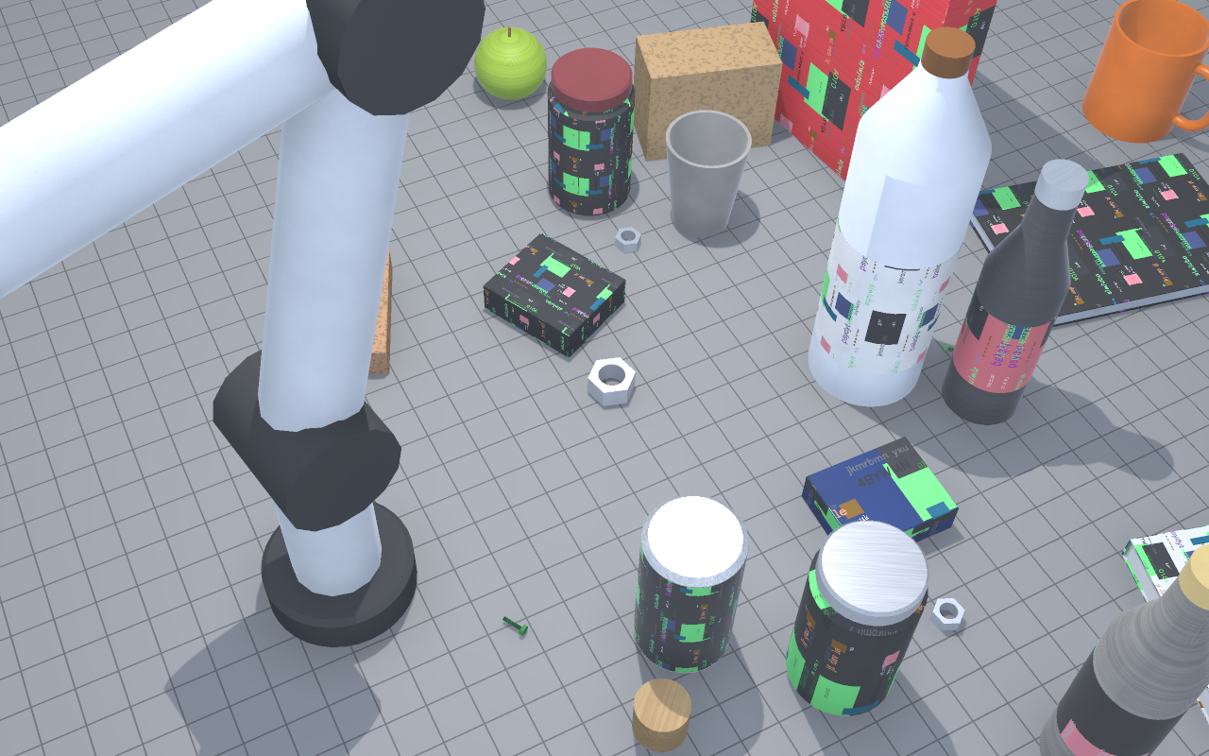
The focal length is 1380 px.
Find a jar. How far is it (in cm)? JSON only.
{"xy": [590, 131], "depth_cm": 109.8}
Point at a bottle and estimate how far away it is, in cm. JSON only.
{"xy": [900, 227], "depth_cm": 90.9}
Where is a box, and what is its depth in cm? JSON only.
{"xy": [881, 492], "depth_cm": 97.8}
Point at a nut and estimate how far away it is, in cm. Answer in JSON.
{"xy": [948, 607], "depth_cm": 94.7}
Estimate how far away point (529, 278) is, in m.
1.096
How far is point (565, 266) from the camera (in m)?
1.104
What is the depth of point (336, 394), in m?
0.760
